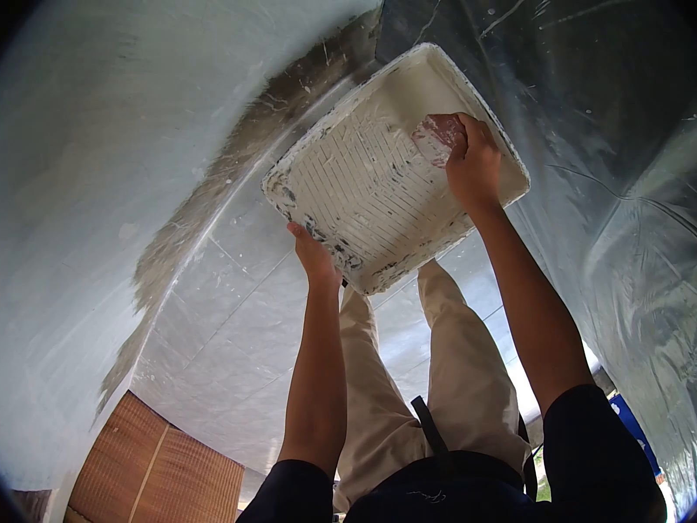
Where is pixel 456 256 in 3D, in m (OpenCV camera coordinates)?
(0.406, -0.021, 0.952)

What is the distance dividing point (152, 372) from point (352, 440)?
1.793 m

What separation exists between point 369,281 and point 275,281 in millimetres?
646

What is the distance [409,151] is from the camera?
0.401 meters

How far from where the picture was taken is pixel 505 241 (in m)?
0.279

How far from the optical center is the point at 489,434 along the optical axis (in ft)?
1.102

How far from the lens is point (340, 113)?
0.362 metres

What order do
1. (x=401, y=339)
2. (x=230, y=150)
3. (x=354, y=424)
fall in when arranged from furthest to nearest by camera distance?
(x=401, y=339) → (x=230, y=150) → (x=354, y=424)

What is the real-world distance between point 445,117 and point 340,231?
0.821 feet

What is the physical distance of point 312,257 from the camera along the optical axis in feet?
1.357

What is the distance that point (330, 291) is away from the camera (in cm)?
40.9

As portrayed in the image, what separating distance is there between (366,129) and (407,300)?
78.6 cm

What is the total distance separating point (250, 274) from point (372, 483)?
889 millimetres

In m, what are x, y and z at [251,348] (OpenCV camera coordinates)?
(-0.484, 0.429, 1.222)

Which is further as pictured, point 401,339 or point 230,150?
point 401,339

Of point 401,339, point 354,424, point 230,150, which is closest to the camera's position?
point 354,424

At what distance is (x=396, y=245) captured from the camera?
461mm

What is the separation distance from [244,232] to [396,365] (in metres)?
0.930

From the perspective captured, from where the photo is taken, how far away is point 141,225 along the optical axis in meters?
0.390

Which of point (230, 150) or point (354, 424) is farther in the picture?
point (230, 150)

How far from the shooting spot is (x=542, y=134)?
344 millimetres

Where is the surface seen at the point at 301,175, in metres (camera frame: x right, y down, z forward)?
(-0.077, -0.142, 0.420)
